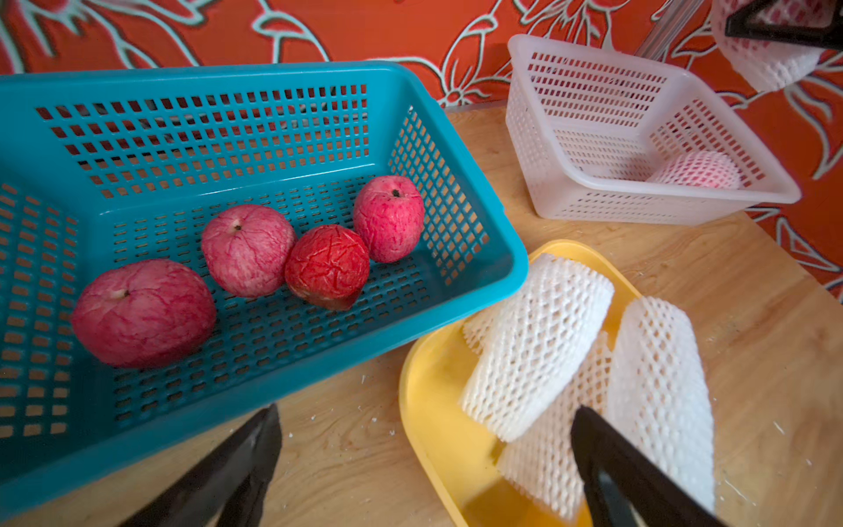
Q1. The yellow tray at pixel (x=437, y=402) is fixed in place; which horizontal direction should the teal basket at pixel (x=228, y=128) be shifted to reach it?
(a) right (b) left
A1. (a) right

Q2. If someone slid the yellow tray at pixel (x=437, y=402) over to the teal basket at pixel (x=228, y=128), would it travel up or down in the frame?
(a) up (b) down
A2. (a) up

